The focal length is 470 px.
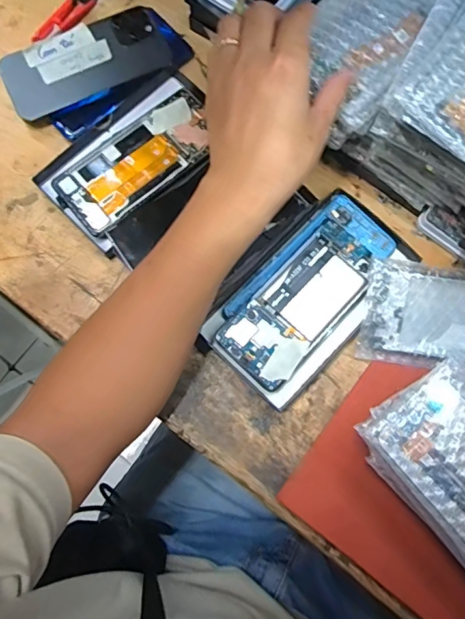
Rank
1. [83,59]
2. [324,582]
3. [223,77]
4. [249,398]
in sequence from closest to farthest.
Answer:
1. [223,77]
2. [249,398]
3. [83,59]
4. [324,582]

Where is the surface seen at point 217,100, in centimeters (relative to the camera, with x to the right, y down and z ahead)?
(-1.0, -15.0, 33.9)

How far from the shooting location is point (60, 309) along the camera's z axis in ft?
1.383

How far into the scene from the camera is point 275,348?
404 millimetres

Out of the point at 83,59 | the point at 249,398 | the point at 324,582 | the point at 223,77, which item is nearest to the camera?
the point at 223,77

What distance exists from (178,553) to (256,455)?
0.613 feet

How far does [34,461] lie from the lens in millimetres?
315

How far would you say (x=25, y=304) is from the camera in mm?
423

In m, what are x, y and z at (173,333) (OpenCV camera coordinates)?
(-0.044, 0.018, 0.351)

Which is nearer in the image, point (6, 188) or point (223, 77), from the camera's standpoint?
point (223, 77)

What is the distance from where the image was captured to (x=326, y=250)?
425 millimetres

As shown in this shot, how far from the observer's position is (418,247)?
444 millimetres

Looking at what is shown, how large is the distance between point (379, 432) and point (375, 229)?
0.192 meters

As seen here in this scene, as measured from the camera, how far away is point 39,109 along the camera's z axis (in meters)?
0.452

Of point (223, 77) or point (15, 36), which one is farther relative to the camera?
point (15, 36)

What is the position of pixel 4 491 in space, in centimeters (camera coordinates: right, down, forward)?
(-14.3, 11.4, 29.6)

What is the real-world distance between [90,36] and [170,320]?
1.034ft

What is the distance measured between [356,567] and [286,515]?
0.219 feet

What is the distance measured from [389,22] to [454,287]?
0.223m

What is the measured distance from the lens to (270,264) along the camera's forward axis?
42.8 cm

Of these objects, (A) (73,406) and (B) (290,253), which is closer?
(A) (73,406)

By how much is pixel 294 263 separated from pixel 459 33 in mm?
207

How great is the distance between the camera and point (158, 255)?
0.349 m
